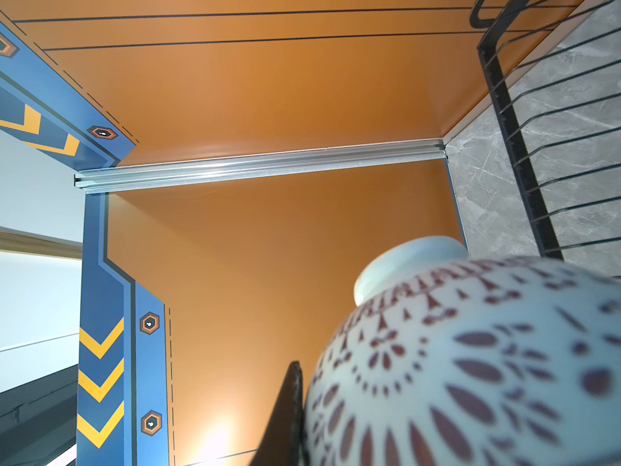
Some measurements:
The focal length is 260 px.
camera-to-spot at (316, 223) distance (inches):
27
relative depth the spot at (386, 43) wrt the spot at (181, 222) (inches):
-11
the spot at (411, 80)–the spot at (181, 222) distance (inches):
24
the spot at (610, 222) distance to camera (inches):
14
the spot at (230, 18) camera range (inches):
13
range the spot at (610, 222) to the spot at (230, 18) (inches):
23
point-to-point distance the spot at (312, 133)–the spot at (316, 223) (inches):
8
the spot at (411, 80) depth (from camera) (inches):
19
